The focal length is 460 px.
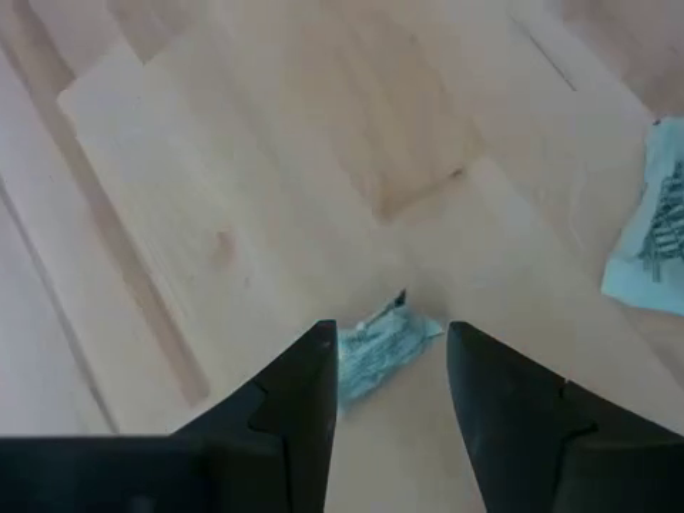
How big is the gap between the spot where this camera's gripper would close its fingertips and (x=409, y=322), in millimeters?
43

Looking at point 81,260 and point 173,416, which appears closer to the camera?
point 173,416

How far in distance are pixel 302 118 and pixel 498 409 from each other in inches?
5.22

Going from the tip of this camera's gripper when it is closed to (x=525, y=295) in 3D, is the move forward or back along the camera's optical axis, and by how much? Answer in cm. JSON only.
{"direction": "forward", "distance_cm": 3.6}

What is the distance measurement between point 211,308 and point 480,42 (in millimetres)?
137

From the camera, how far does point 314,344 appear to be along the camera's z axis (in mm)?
91

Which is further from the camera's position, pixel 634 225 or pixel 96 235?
pixel 96 235

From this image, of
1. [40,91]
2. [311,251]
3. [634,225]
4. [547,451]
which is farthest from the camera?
[40,91]

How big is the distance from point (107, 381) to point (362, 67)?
15.8 cm

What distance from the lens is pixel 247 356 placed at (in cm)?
17.0

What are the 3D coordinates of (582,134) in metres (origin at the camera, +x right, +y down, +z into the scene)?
(0.077, -0.039, 0.147)

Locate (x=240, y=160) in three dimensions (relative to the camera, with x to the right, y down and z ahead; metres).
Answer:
(-0.040, -0.038, 0.181)

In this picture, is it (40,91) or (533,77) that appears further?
(40,91)

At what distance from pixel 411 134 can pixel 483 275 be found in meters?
0.06

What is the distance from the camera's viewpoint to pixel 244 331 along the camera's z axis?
0.562 ft

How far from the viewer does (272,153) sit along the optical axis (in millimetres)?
178

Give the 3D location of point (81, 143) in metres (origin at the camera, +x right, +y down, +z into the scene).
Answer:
(-0.115, -0.050, 0.206)

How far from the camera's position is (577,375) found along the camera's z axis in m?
0.14

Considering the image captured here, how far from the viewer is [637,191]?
14.0 centimetres

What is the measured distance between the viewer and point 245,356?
170 millimetres

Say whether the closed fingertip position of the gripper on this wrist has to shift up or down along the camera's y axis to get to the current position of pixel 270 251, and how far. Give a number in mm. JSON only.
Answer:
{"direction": "up", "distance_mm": 22}

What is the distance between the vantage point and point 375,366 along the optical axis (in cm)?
15.1

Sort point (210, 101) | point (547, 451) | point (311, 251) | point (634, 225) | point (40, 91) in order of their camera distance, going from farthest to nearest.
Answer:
1. point (40, 91)
2. point (210, 101)
3. point (311, 251)
4. point (634, 225)
5. point (547, 451)

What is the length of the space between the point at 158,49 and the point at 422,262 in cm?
14.7

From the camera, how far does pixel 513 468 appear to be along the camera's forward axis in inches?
2.82

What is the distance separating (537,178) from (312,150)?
80 mm

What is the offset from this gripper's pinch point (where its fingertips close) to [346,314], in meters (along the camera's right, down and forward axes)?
(-0.011, 0.000, 0.052)
